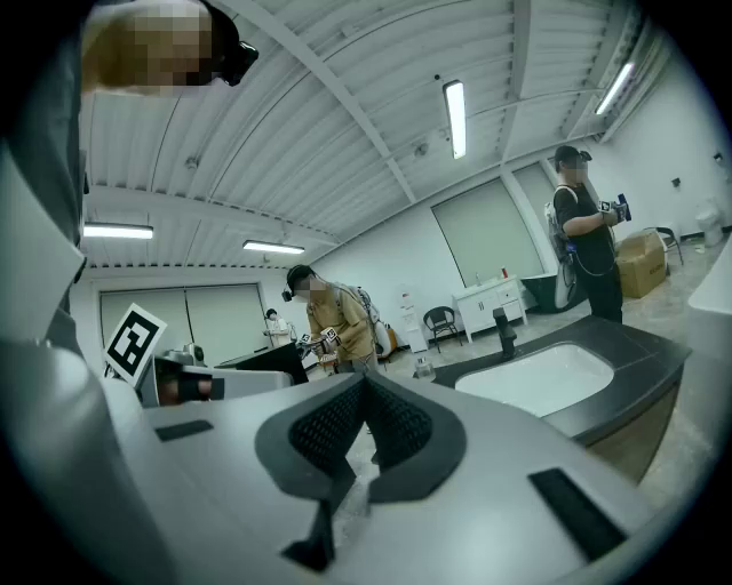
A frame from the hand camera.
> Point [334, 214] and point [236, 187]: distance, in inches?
About 66.2 in apart.
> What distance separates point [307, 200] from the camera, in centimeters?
232.0 cm or so.
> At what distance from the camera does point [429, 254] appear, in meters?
It's 3.125 m away.
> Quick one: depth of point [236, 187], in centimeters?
It's about 156.1 cm away.
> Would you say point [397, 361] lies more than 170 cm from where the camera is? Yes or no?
Yes
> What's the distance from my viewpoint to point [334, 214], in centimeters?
It's 294.1 cm away.
